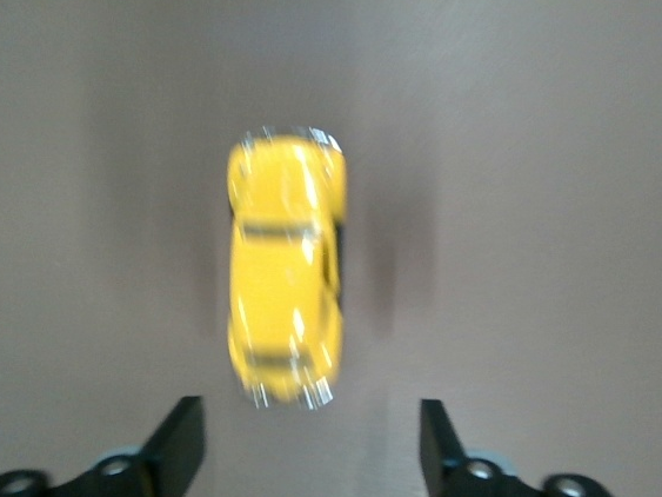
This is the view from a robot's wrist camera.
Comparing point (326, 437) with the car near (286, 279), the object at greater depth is point (326, 437).
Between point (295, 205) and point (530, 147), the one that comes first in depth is point (295, 205).
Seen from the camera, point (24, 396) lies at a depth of 21.2 centimetres.
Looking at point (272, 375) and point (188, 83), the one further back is point (188, 83).
